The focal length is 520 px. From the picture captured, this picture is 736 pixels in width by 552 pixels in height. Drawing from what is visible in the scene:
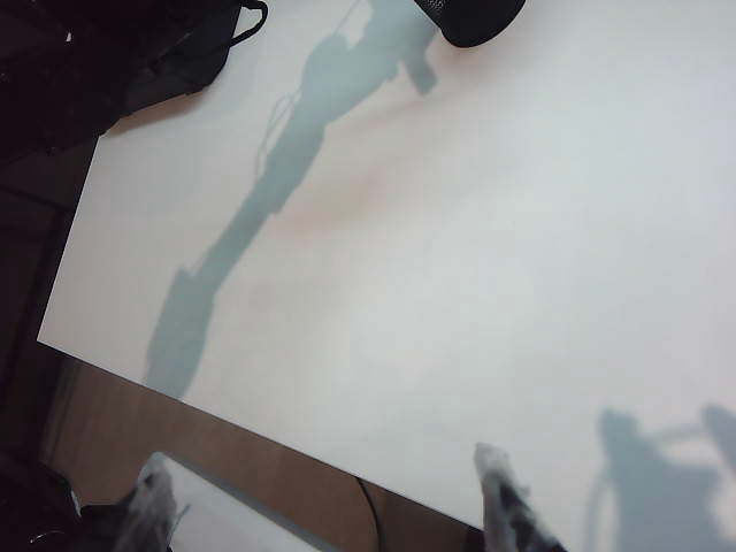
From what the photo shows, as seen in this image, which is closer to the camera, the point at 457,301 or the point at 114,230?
the point at 457,301

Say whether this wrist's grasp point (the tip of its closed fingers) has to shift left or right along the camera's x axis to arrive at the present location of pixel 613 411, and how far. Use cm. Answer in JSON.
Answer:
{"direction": "right", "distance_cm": 14.3}

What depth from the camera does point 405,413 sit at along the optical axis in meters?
0.383

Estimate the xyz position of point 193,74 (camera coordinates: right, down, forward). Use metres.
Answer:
(-0.245, -0.271, 0.712)

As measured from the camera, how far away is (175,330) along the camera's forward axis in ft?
2.052

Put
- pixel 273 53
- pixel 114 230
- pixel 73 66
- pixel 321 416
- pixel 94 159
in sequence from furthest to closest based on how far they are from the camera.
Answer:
pixel 94 159 > pixel 114 230 > pixel 273 53 > pixel 321 416 > pixel 73 66

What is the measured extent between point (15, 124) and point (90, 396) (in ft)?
8.434

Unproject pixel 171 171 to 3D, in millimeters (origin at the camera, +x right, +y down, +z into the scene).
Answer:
(-287, -145, 744)

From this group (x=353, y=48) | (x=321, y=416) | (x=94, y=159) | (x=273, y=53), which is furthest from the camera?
(x=94, y=159)

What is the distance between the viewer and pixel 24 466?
1.460 ft

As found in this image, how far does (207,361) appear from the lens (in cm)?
56.5

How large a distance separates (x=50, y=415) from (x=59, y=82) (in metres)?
3.010

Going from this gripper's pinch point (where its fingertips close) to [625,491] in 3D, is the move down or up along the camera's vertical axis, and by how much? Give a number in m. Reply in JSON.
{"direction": "down", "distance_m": 0.079}

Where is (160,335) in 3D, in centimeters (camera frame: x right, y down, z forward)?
(-26.3, 7.5, 64.6)

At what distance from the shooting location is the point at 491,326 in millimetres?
357

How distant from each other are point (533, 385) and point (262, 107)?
1.526ft

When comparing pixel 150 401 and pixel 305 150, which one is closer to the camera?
pixel 305 150

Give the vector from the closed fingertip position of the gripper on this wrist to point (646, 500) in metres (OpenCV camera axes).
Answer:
(0.151, 0.081, 0.178)

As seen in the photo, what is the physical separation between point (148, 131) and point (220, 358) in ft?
1.535

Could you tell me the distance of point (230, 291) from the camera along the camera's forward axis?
1.878ft

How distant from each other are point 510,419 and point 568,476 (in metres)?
0.047

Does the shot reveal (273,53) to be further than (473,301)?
Yes

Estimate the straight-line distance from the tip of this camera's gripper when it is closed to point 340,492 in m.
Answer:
1.411

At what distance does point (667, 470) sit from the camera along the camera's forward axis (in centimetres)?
27.1

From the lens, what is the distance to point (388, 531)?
4.157 ft

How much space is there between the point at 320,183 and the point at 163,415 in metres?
1.841

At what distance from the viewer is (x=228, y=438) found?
1.762 metres
